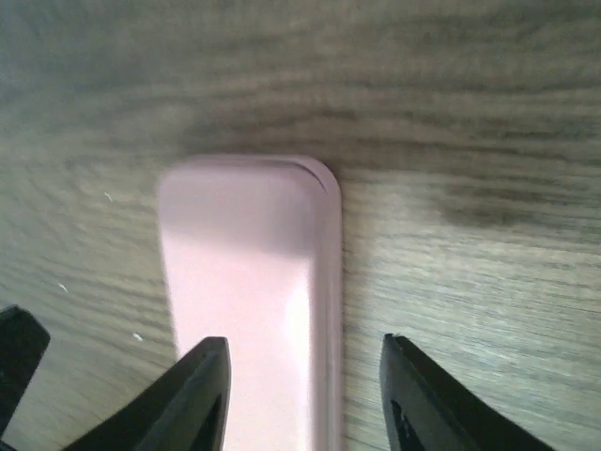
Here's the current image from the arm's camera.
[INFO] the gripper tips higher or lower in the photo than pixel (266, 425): higher
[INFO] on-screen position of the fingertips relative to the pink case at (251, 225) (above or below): below
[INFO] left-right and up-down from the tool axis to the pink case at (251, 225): left by 18 mm, up by 20 mm
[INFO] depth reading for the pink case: 122 mm
